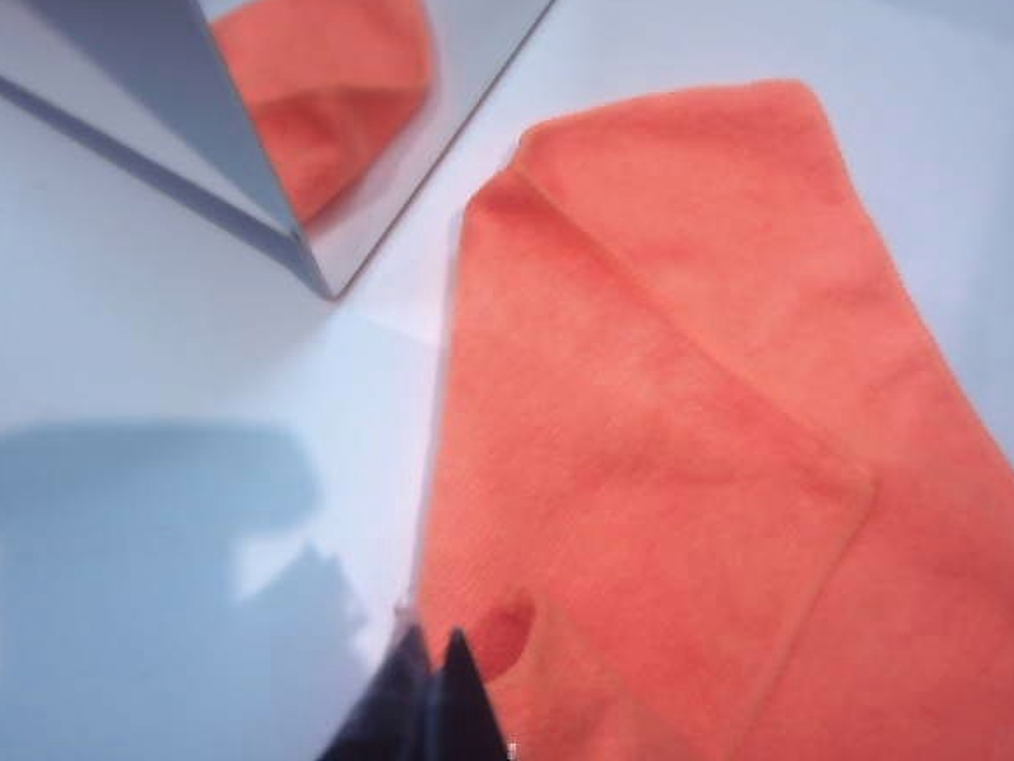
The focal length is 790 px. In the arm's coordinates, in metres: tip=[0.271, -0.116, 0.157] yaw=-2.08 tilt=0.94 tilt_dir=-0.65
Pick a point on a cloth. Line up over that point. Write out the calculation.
Cloth: pixel (734, 530)
Spot straight below the gripper: (375, 677)
Offset right in the picture ≈ 0.100 m
Offset up in the picture ≈ 0.043 m
Picture right, in the arm's axes = (cos(yaw), sin(yaw)) = (cos(-2.08), sin(-2.08)) = (-0.487, -0.873)
Picture up, in the arm's axes = (-sin(yaw), cos(yaw)) = (0.873, -0.487)
Move = offset right × picture right + offset up × picture up = 0.100 × (-0.487, -0.873) + 0.043 × (0.873, -0.487) = (-0.011, -0.108) m
Target = tip + move = (0.271, -0.116) + (-0.011, -0.108) = (0.260, -0.224) m
Length of the move = √((-0.011)² + (-0.108)²) = 0.109 m
Lined up before moving (within 0.02 m)? 0.109 ≥ 0.02, so no
